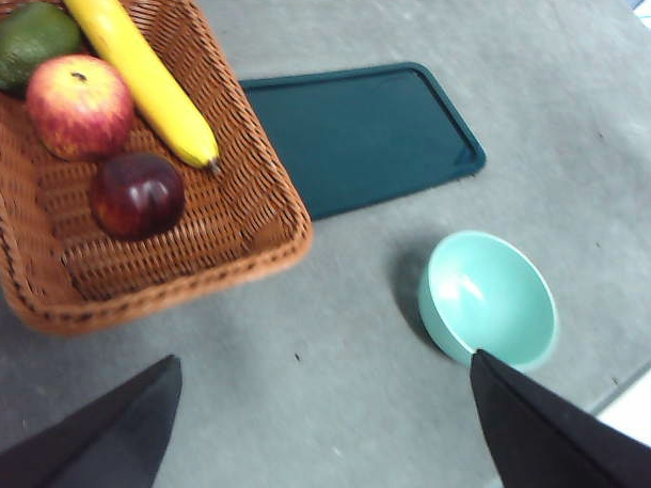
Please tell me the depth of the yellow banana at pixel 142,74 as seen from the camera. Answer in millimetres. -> 385
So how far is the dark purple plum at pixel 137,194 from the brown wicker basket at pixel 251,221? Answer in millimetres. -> 96
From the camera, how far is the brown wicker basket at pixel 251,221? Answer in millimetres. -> 391
